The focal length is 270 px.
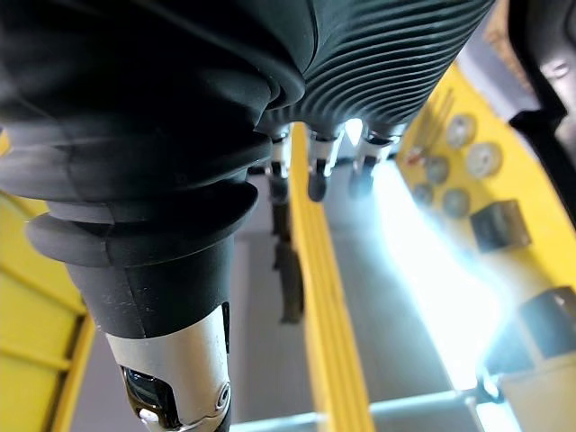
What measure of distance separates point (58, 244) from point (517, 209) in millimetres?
807

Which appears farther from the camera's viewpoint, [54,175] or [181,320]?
[181,320]

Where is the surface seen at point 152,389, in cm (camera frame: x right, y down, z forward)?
(-3.4, 4.3, 7.1)

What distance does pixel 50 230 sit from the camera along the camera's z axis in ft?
0.176

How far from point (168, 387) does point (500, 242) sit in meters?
0.764

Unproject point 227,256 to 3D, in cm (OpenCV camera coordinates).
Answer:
(-1.5, 0.8, 7.5)

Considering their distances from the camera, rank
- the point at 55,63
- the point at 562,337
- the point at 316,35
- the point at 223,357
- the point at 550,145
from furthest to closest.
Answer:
the point at 562,337, the point at 550,145, the point at 223,357, the point at 316,35, the point at 55,63

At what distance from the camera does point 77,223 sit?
0.054m

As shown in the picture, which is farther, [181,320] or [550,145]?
[550,145]

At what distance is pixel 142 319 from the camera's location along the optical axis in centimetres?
6.3

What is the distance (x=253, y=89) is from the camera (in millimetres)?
58

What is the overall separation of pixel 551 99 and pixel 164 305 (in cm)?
31.9

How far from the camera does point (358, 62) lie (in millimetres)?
74

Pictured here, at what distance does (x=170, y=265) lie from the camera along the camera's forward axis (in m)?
0.061

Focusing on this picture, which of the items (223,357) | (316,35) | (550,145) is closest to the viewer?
(316,35)

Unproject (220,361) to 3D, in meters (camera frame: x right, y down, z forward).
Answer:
(-0.018, 0.040, 0.081)

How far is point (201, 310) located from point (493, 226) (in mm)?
760

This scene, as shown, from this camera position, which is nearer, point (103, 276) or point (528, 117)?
point (103, 276)

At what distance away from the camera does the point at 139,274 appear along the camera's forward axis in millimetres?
59

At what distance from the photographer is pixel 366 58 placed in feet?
0.239

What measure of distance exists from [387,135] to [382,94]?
4.3 centimetres

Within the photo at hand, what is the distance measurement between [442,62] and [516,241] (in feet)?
2.309

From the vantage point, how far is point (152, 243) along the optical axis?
5.4 cm
